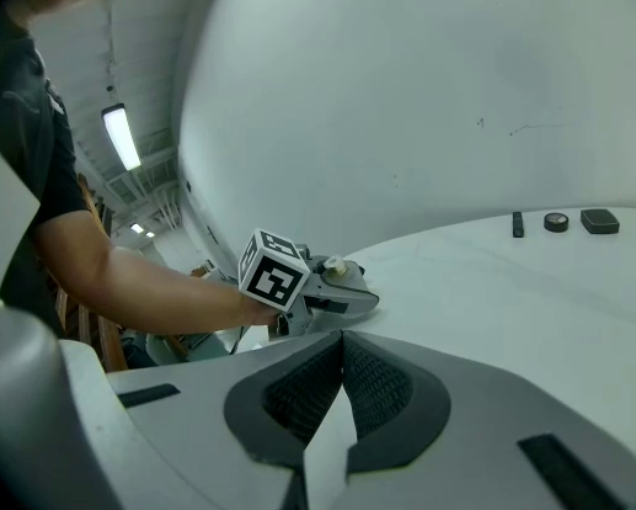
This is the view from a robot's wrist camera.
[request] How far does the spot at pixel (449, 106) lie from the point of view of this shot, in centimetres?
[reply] 26.8 cm
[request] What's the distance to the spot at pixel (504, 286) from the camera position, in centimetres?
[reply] 18.4 cm
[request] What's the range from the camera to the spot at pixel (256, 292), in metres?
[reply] 0.220 m
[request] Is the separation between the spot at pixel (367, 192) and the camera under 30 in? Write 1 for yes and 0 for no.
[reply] 1
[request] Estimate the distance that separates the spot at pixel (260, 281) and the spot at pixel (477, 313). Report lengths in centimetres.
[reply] 27.7 cm
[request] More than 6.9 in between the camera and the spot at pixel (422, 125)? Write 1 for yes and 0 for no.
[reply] 1
